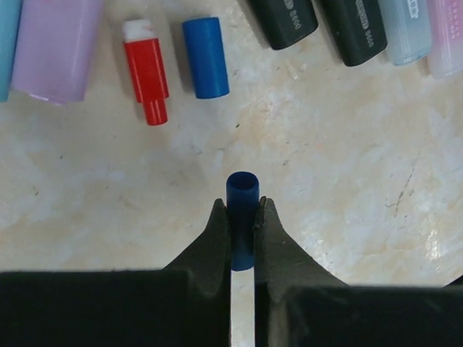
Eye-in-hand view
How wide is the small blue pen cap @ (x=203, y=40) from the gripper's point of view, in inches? 0.5 in.
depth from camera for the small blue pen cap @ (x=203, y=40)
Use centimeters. 14.7 cm.
